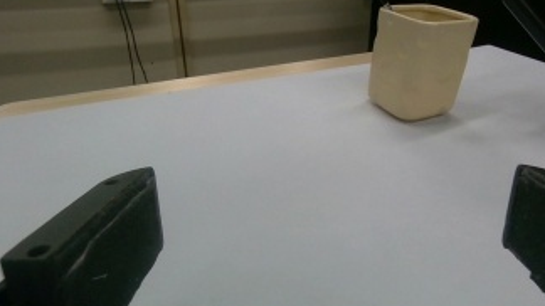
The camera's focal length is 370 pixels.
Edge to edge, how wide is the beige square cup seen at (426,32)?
9.5 centimeters
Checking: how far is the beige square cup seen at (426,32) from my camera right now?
34.6 centimeters
